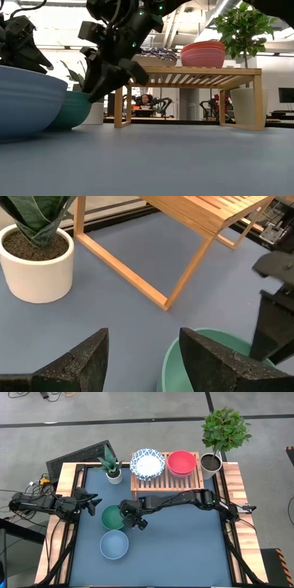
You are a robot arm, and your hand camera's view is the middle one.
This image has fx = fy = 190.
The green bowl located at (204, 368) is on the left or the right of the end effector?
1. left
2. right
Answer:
2. right
